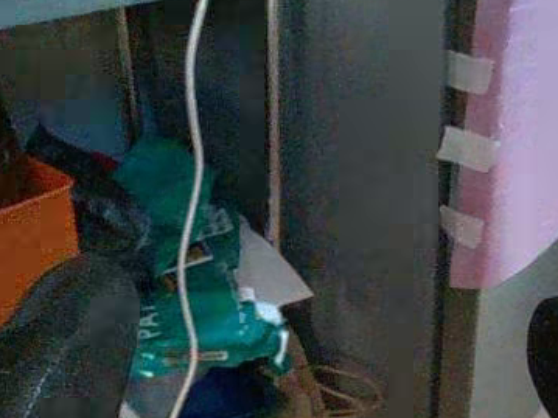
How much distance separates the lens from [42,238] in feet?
1.828

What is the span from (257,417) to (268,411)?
20 mm

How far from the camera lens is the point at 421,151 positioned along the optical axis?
0.713 metres

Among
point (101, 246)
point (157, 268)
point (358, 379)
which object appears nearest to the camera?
point (101, 246)

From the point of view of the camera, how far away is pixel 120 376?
0.087 metres

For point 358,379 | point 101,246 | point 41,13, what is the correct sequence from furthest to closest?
point 358,379 > point 101,246 > point 41,13

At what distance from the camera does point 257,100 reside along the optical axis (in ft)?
2.722

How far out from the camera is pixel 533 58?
655 mm

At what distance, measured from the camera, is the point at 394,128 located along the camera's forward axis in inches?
28.73

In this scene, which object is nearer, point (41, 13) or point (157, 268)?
point (41, 13)

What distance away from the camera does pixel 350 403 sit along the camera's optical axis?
95.1cm

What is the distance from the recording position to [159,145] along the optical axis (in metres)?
0.914

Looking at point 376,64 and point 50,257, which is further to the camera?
point 376,64

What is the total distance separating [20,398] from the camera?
62 millimetres

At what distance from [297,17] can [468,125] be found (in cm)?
24.8

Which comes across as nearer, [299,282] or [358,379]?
[299,282]

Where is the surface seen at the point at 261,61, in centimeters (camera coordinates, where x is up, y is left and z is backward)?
(18.0, 2.2, -79.8)

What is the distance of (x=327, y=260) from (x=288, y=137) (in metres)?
0.179

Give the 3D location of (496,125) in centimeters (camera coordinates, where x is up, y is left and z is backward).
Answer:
(8.4, -21.9, -64.4)

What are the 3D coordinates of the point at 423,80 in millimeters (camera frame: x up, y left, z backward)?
(136, -152, -681)

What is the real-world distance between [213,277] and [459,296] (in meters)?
0.297

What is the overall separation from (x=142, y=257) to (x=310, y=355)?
0.406 m
